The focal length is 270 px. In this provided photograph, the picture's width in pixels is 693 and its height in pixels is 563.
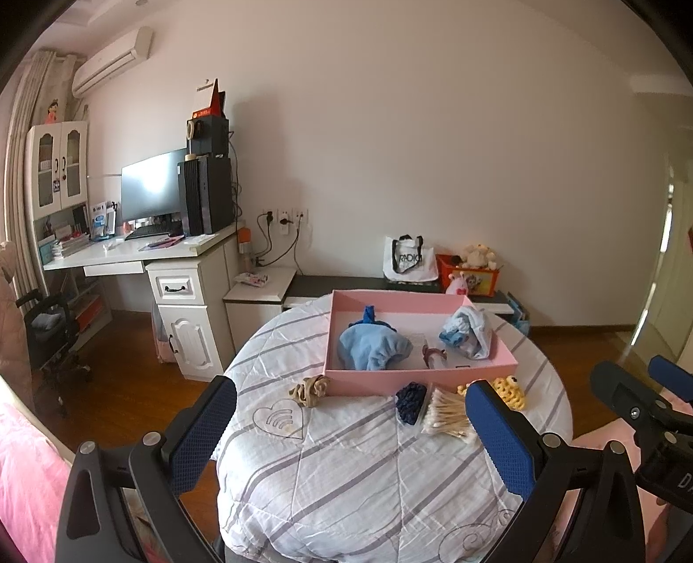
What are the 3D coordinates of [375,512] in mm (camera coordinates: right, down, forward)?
(37, 294, 272)

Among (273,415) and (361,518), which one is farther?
(273,415)

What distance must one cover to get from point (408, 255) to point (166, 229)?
1.789 m

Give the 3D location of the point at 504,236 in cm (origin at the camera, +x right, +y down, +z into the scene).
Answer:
(127.2, -38.4, 202.0)

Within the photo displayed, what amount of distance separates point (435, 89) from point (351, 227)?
122.6 cm

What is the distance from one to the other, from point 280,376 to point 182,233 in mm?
1635

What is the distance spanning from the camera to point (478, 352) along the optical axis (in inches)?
22.38

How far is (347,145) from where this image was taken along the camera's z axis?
1793 mm

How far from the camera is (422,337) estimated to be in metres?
0.648

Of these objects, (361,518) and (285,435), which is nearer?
(361,518)

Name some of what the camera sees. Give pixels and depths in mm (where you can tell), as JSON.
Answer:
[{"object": "beige scrunchie", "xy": [309, 389], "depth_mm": 442}, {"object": "blue cap", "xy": [372, 348]}, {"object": "striped quilt", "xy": [348, 470], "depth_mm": 330}, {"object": "office chair", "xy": [53, 337]}, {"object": "dark blue scrunchie", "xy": [411, 402], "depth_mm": 427}, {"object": "pink box", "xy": [391, 383], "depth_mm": 463}]

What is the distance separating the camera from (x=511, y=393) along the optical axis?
43.0 centimetres

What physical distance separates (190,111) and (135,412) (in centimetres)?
219.2

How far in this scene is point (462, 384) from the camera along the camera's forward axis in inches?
18.70

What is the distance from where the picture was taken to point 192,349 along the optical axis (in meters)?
1.661

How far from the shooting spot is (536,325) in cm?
231.1

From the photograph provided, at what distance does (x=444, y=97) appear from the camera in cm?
162.5

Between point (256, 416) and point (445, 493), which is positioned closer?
point (445, 493)
